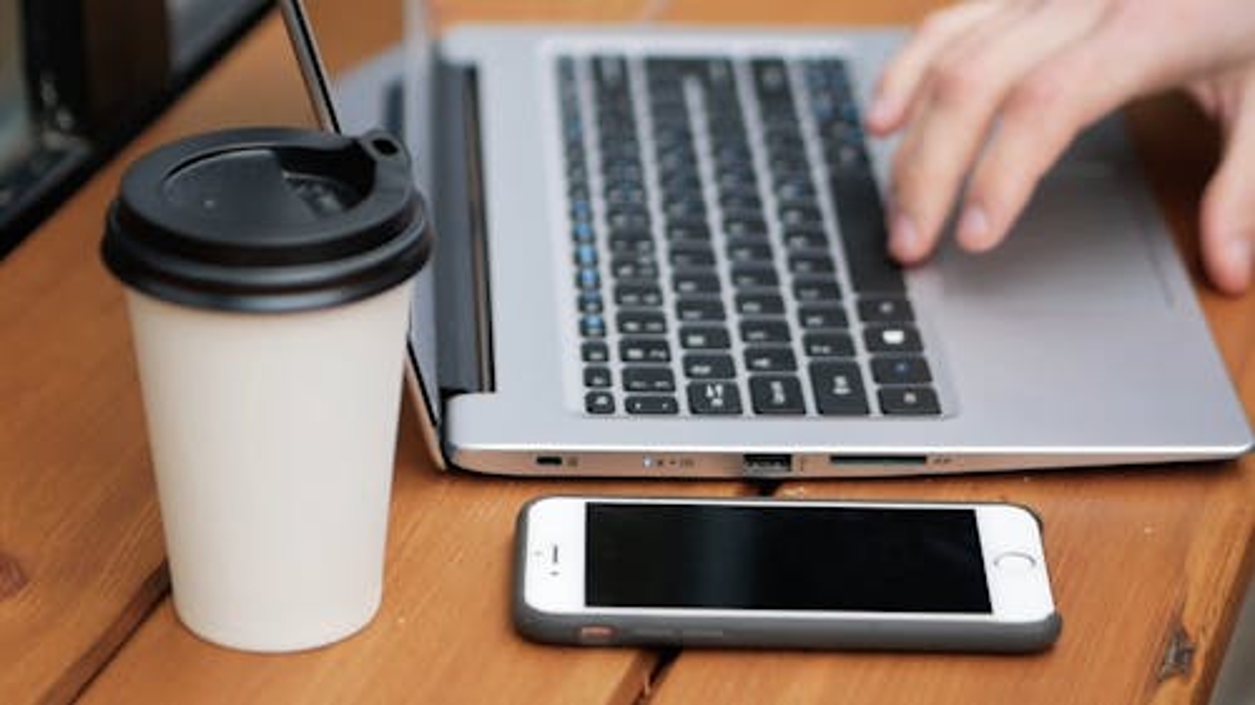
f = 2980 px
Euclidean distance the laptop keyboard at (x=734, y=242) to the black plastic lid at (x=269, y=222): 11.1 in
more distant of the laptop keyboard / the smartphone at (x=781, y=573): the laptop keyboard
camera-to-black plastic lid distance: 29.1 in
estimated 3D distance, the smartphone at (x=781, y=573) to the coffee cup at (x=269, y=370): 6.7 in
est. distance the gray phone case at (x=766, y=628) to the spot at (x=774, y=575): 0.7 in
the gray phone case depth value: 32.3 in
